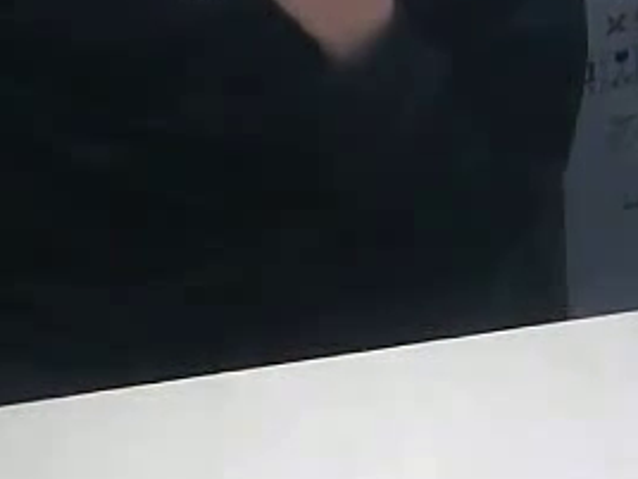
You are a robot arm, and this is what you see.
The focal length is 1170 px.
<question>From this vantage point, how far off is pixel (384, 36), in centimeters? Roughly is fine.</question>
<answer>76 centimeters or so.</answer>
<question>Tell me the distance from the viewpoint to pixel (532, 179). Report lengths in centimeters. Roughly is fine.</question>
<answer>91 centimeters, roughly.</answer>
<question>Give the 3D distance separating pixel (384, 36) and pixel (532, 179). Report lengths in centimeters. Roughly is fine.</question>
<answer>About 21 centimeters, straight-line.</answer>
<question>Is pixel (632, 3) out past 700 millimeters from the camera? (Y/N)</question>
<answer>Y</answer>
